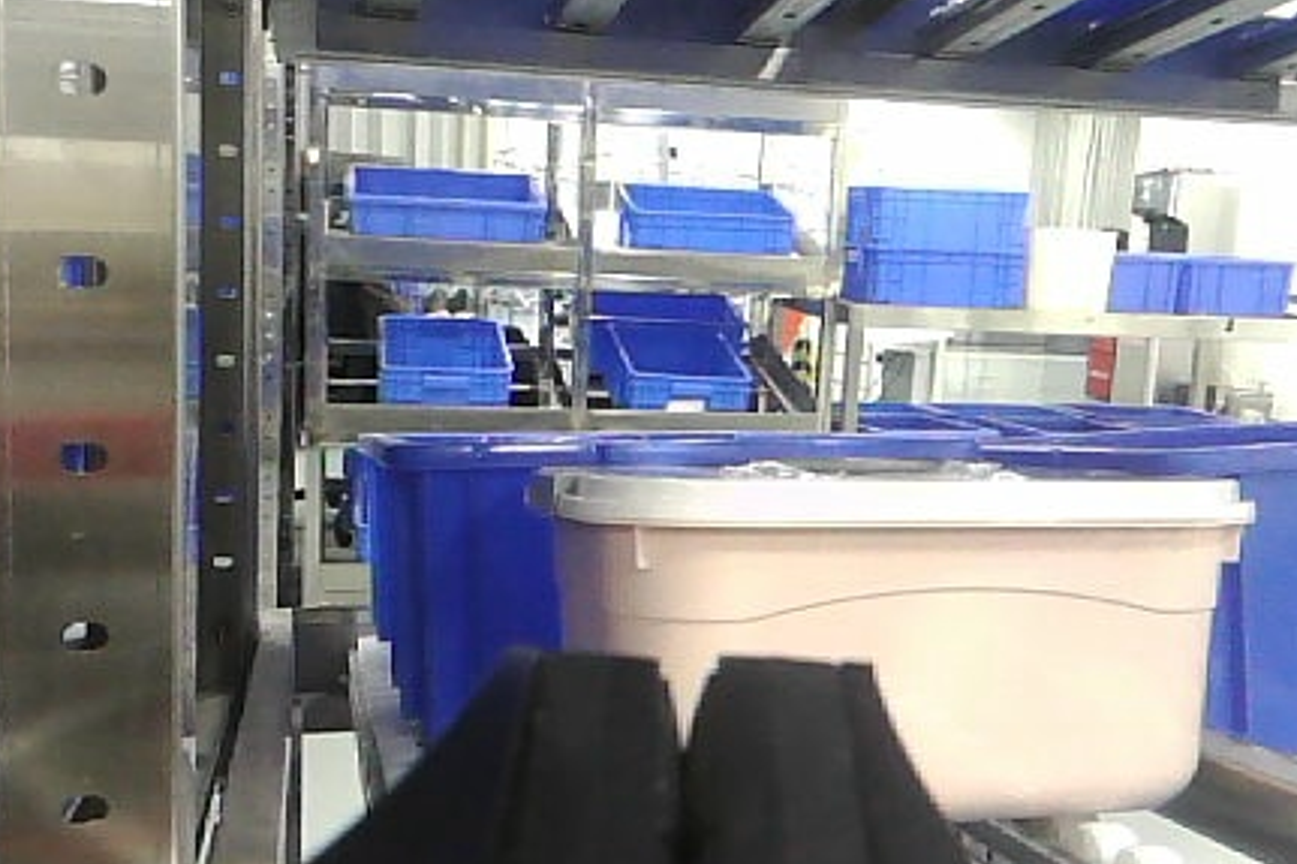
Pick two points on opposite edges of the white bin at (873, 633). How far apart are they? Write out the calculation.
Real size ≈ 29.5 cm
Edges: (561, 610), (1212, 658)
Size in pixels = √((1212 - 561)² + (658 - 610)²) = 653 px
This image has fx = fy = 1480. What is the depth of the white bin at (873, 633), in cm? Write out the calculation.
Distance = focal length × real size / size in pixels = 1480 × 29.5 / 653 = 66.9 cm
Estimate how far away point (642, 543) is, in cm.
60.3
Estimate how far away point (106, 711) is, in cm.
38.7
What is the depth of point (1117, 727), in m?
0.652
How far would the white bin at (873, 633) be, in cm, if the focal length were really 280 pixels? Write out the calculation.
Distance = focal length × real size / size in pixels = 280 × 29.5 / 653 = 12.6 cm
